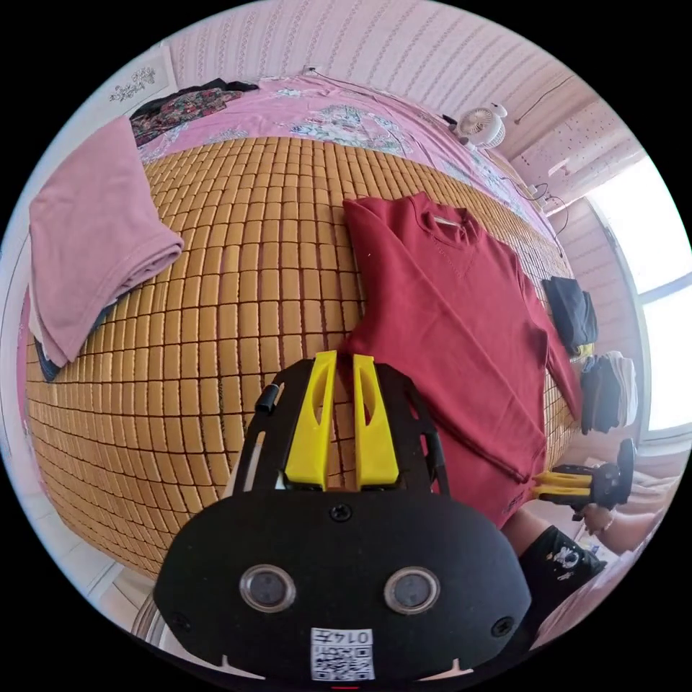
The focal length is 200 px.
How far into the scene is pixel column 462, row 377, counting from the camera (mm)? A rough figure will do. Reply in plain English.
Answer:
The estimated depth of pixel column 462, row 377 from the camera is 260 mm.
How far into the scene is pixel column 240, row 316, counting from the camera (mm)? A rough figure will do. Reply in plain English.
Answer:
The estimated depth of pixel column 240, row 316 from the camera is 200 mm.
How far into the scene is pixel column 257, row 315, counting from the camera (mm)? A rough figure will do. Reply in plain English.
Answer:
The estimated depth of pixel column 257, row 315 from the camera is 206 mm.
